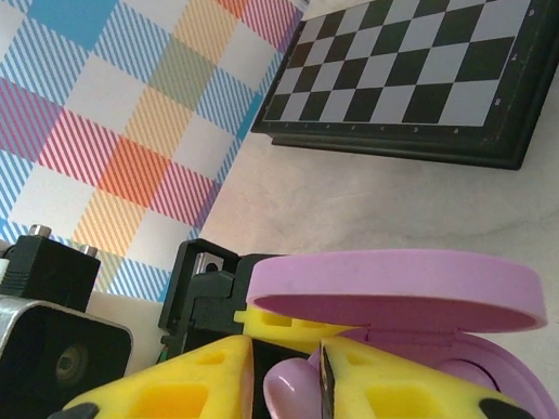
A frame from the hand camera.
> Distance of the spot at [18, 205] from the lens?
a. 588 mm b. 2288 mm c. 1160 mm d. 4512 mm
a. 588 mm
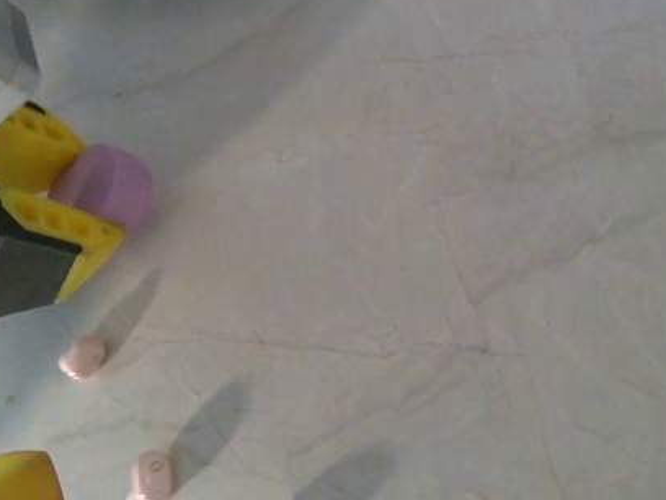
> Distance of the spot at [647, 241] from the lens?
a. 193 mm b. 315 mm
a. 193 mm
